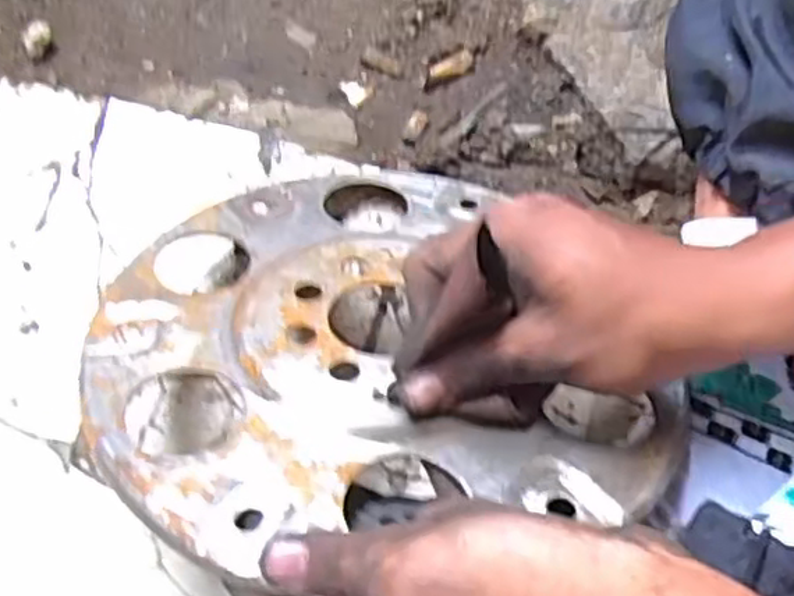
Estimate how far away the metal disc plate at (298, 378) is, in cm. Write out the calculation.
Edge pixels: (99, 478), (681, 382)
True size ≈ 27.9 cm
Size in the image = sqrt((681 - 99)^2 + (478 - 382)^2) = 590 px
Focal length ≈ 850 px
Distance = focal length * true size / size in the image = 850 * 27.9 / 590 = 40.2 cm
